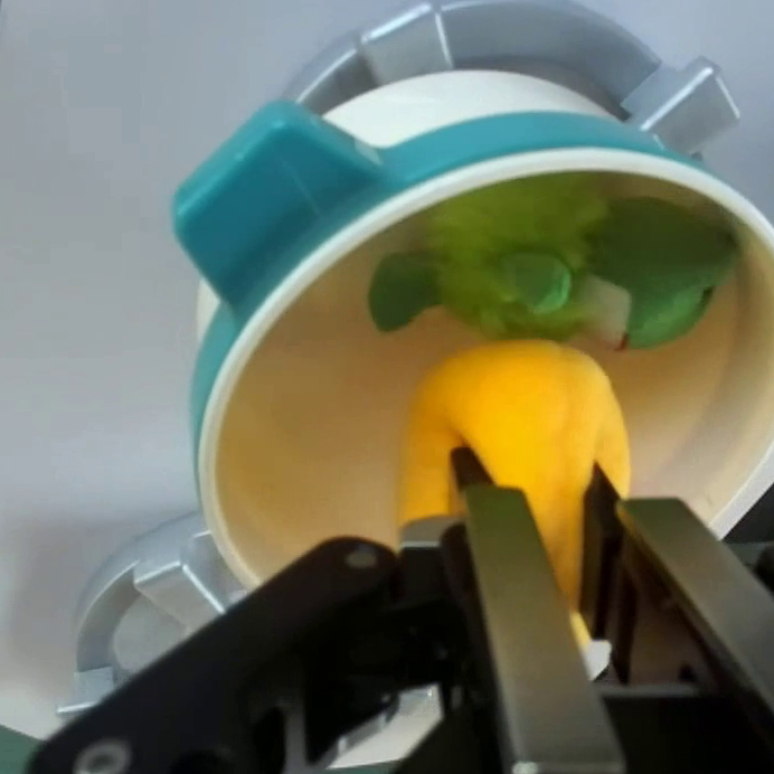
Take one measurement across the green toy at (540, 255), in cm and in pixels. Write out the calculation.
Physical size ≈ 5.8 cm
Endpoints: (418, 248), (730, 267)
Apparent size = √((730 - 418)² + (267 - 248)²) = 313 px
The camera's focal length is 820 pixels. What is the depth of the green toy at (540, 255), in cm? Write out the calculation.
Distance from the camera = focal length · physical size / apparent size = 820 · 5.8 / 313 = 15.2 cm
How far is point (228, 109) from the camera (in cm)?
19.4
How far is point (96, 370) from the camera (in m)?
0.23
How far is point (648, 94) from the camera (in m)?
0.20
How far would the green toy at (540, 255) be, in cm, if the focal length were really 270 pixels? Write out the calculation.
Distance from the camera = focal length · physical size / apparent size = 270 · 5.8 / 313 = 5.0 cm
